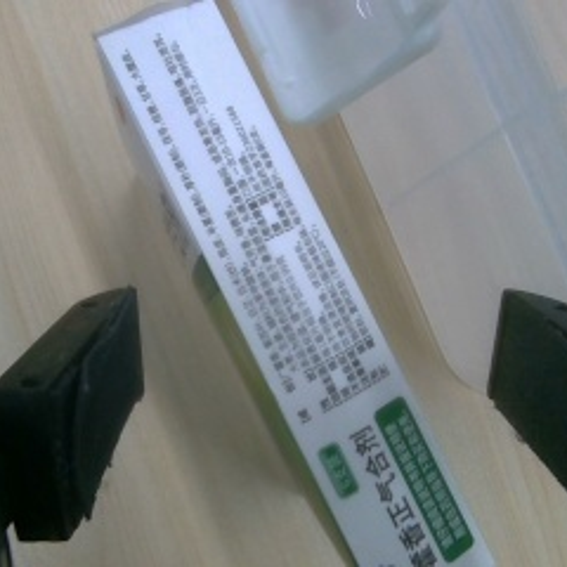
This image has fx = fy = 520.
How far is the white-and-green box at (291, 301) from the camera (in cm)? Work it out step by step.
Physical size ≈ 2.6 cm
Edges: (240, 328), (350, 272)
Size in the image = √((350 − 240)² + (328 − 272)²) = 123 px
Depth = focal length × physical size / size in the image = 520 × 2.6 / 123 = 11.0 cm
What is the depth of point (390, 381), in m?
0.11
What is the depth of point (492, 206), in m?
0.23
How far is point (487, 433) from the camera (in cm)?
21.6
